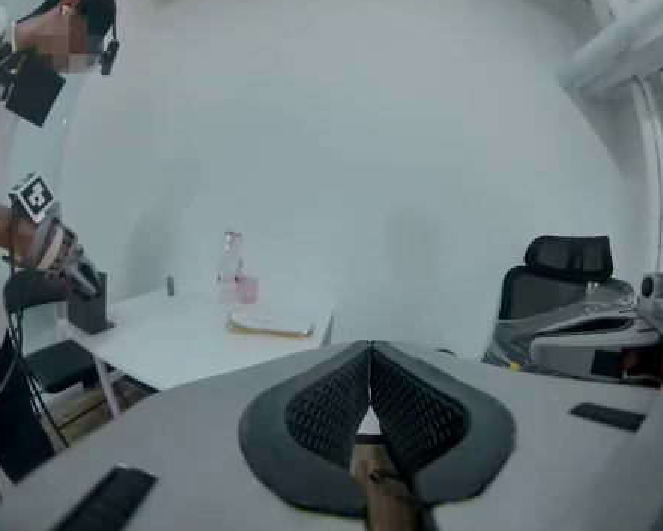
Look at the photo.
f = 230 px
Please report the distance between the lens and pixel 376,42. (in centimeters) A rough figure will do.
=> 76 cm
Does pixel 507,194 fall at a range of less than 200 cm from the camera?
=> yes
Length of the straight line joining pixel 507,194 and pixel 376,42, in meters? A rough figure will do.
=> 0.96 m
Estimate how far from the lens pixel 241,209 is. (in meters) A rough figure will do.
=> 0.96 m
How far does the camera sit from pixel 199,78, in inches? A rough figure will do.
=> 35 in
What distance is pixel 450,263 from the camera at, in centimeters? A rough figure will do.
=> 88 cm
